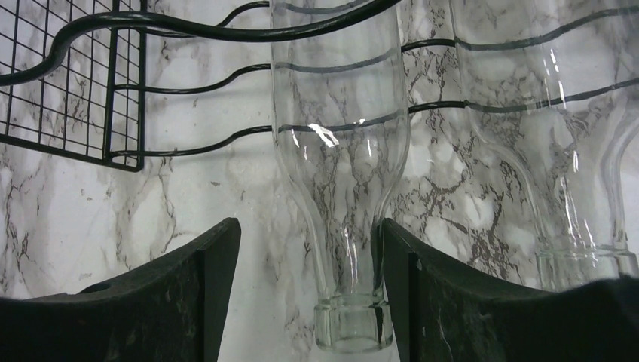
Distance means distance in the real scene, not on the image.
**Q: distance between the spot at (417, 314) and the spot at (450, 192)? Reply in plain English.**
10.2 cm

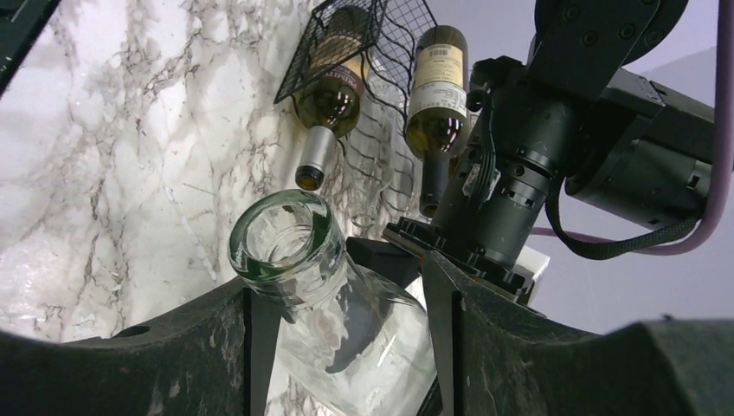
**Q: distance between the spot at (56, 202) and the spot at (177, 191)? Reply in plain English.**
8.4 cm

